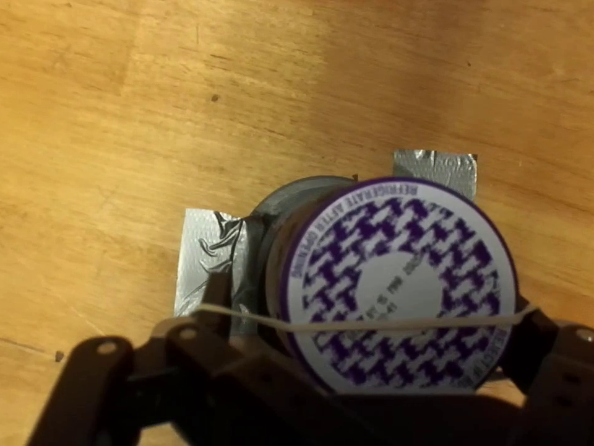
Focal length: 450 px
Q1. Let me know the depth of the point at 244,118. (Unit: inches) Tell me briefly.
A1. About 10.2 in from the camera.

Q2. What's the z-distance of the point at 365,299 from the camera, in inches? Tell me briefly.
A2. 4.9 in, roughly.

Q3. How far is the point at 117,51 from me, looking through this camera, in inches? Tell me briefly.
A3. Looks like 10.0 in.

Q4. Does the point at 230,24 appear closer to the camera than the point at 357,286 in this picture?
A4. Nope

Q5. depth from camera for the point at 368,44
(Unit: inches) Tell me briefly.
A5. The camera is 10.6 in from the point at 368,44.

